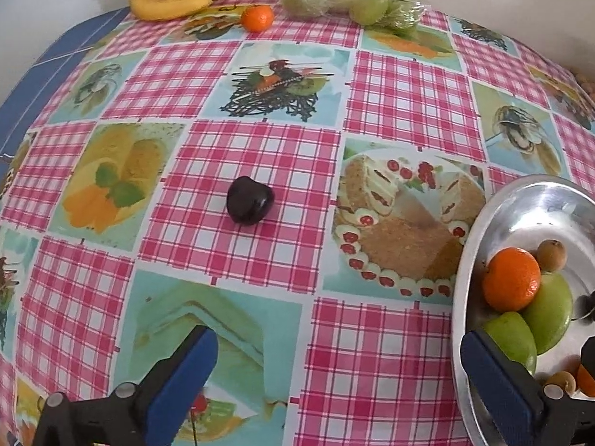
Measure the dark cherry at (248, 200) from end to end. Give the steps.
Real size ≈ 2.7 cm
Edge pixels: (238, 223), (257, 182)
Size in the image = √((257 − 238)² + (223 − 182)²) = 45 px
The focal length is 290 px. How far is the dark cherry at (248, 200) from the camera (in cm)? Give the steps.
Distance from the camera = focal length × real size / size in the image = 290 × 2.7 / 45 = 17.4 cm
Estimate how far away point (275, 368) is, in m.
0.15
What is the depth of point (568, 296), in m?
0.14
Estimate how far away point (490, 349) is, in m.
0.09
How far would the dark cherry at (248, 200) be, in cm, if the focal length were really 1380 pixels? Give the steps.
Distance from the camera = focal length × real size / size in the image = 1380 × 2.7 / 45 = 82.8 cm
